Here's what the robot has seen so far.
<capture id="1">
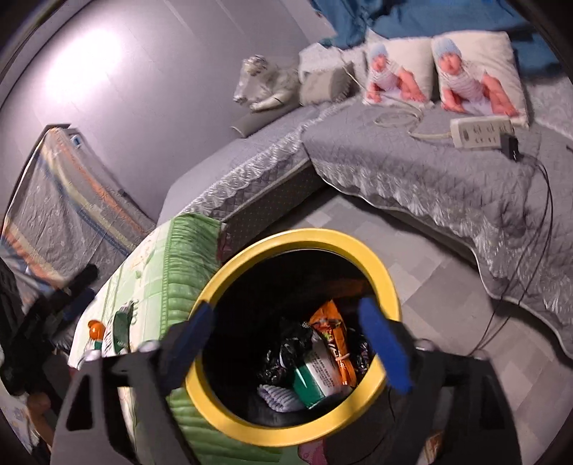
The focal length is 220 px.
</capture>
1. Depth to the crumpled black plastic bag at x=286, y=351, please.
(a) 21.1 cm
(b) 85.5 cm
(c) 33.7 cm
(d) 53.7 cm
(c) 33.7 cm
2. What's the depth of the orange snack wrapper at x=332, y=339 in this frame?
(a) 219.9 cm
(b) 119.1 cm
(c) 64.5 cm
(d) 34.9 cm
(d) 34.9 cm
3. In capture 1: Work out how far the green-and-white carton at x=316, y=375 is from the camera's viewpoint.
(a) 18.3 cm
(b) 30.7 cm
(b) 30.7 cm
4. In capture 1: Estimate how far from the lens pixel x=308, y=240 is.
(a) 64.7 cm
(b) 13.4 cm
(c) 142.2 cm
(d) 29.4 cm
(d) 29.4 cm
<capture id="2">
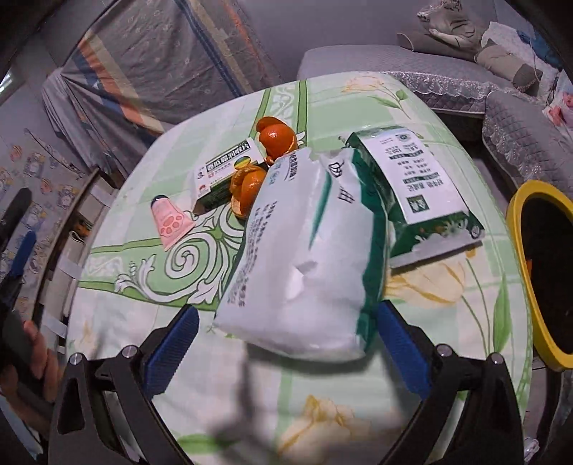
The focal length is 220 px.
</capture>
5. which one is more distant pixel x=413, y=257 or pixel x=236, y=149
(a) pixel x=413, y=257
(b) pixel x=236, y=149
(b) pixel x=236, y=149
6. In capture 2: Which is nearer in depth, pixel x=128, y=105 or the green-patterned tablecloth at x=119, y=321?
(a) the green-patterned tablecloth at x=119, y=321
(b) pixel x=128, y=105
(a) the green-patterned tablecloth at x=119, y=321
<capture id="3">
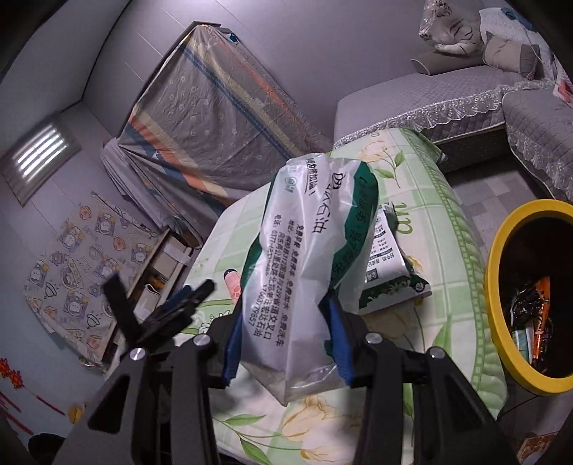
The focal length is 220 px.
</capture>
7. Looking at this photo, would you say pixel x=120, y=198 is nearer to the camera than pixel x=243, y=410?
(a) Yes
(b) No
(b) No
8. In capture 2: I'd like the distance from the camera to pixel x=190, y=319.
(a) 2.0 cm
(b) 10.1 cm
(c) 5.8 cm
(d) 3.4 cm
(b) 10.1 cm
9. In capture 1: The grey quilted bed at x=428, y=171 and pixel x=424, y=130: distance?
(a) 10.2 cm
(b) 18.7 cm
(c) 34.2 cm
(b) 18.7 cm
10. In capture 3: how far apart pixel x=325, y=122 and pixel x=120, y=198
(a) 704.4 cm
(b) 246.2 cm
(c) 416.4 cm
(b) 246.2 cm
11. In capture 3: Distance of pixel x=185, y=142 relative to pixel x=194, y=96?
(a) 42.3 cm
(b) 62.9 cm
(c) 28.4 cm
(a) 42.3 cm
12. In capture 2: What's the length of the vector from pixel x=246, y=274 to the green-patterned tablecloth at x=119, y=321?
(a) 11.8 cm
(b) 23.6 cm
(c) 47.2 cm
(b) 23.6 cm
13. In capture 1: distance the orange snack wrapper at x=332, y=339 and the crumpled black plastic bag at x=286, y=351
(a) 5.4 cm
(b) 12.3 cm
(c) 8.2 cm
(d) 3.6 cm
(c) 8.2 cm
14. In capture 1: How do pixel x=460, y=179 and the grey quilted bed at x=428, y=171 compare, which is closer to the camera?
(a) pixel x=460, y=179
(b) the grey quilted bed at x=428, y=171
(a) pixel x=460, y=179
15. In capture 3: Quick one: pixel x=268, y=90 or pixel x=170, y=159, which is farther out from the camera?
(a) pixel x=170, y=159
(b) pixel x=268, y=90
(a) pixel x=170, y=159
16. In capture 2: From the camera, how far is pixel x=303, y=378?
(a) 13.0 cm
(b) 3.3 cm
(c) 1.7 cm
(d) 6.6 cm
(a) 13.0 cm
